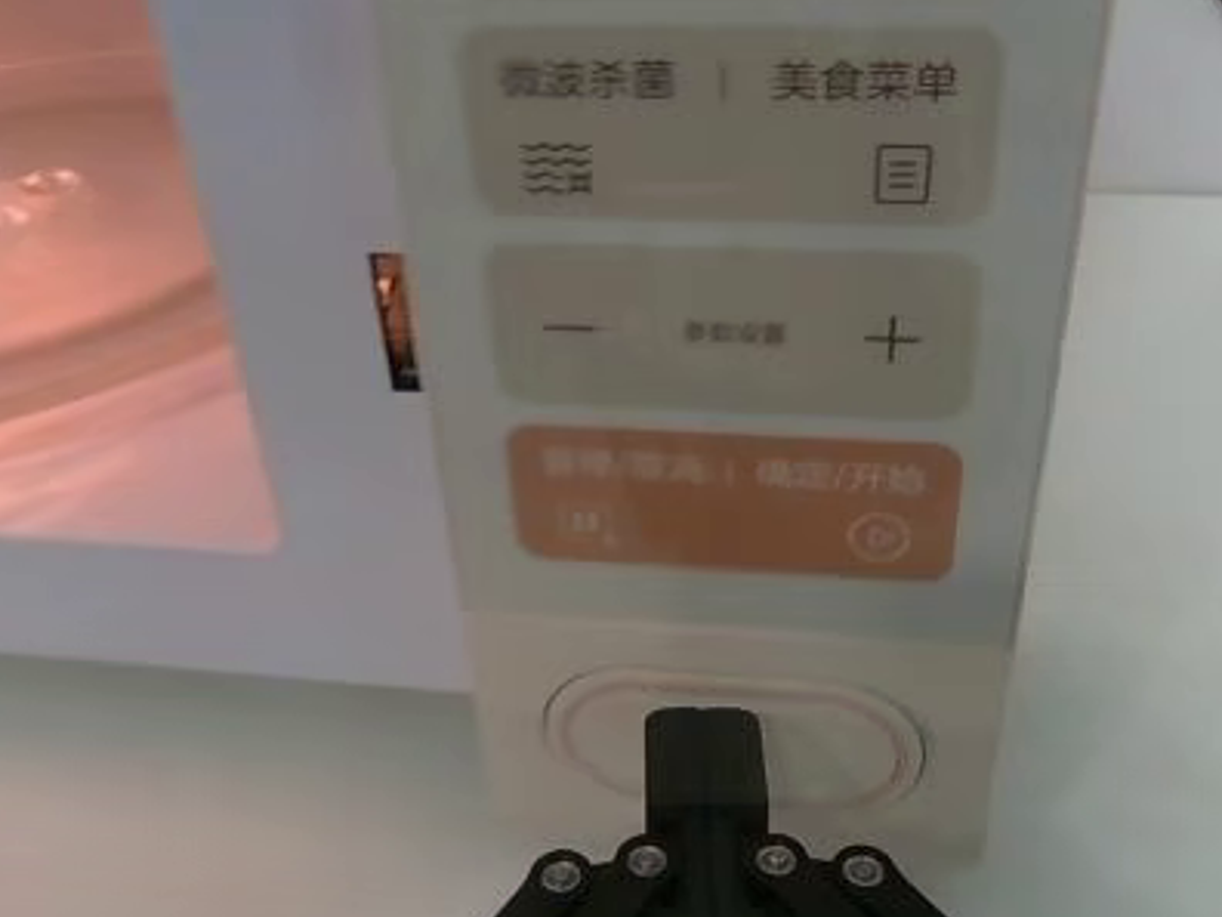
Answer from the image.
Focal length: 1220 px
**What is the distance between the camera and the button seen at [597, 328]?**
That's 14.8 cm.

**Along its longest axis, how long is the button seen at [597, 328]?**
About 5.8 cm, I think.

